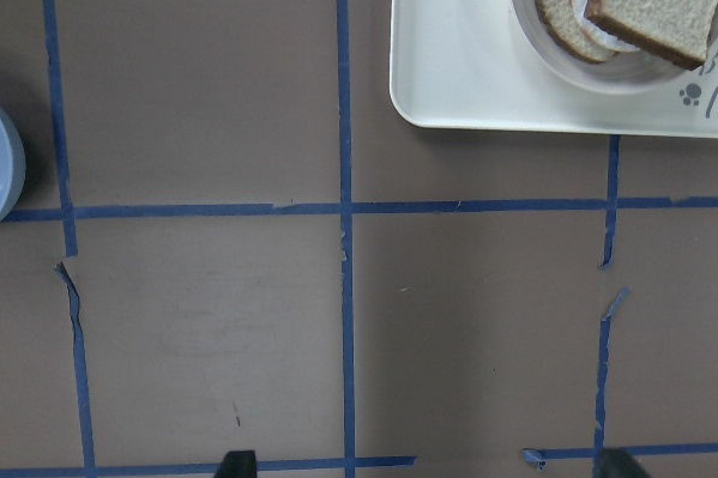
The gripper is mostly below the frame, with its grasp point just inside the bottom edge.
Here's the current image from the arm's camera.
Which direction and how far sideways to align the fingertips with the bread at [657, 6] in cm? Just the number. Use signs: + is right.

20.2

vertical offset, wrist-cam image, gripper line to the bread at [657, 6]
Measure in cm. Just the number. Positive means up.

22.7

